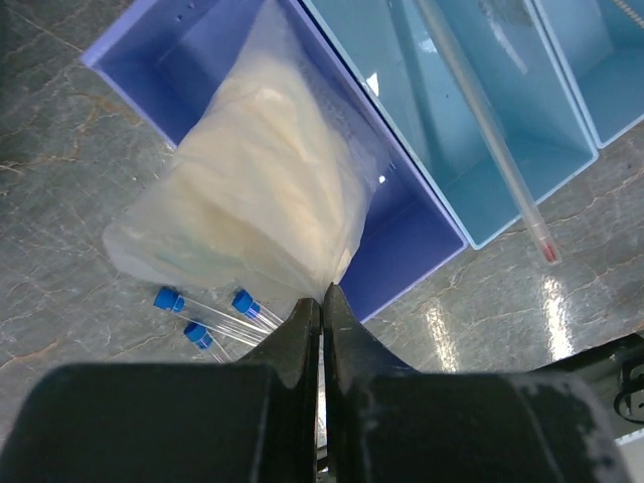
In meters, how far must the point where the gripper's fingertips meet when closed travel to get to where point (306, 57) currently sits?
0.101

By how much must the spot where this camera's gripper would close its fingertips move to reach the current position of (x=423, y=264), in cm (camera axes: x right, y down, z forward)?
(5.1, -0.8, 5.5)

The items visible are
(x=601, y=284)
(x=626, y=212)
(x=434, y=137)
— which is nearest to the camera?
(x=434, y=137)

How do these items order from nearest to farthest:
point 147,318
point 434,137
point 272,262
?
1. point 272,262
2. point 434,137
3. point 147,318

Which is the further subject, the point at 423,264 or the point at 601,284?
the point at 601,284

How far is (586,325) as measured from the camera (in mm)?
332

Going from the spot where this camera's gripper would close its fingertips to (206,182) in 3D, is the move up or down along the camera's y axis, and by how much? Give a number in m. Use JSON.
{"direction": "up", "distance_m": 0.039}

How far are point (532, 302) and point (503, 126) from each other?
0.505 feet

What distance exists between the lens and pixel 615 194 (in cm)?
28.3

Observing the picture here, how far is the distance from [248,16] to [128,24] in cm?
8.2

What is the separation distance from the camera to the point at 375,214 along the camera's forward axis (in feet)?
0.840

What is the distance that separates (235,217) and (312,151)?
3.7 centimetres

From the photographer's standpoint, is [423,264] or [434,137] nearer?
[423,264]

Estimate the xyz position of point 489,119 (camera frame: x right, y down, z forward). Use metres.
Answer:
(0.077, -0.059, 0.187)

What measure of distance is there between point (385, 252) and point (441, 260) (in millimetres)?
44

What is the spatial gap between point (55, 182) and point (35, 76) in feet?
0.184

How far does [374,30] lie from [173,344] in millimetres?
241

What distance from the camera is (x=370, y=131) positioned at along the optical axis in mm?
194

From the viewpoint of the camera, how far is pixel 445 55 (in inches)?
8.09

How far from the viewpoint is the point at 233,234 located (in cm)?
13.5

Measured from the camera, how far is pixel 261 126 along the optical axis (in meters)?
0.140

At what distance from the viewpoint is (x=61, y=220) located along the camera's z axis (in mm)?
233

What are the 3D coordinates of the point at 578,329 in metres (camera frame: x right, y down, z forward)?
(0.213, 0.073, 0.332)

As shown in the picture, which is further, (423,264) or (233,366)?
(423,264)

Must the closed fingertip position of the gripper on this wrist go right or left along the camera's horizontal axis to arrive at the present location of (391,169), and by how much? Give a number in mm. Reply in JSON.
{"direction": "right", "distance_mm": 41}

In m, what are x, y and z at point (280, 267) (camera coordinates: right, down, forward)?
(-0.016, 0.008, 0.132)

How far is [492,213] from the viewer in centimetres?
20.5
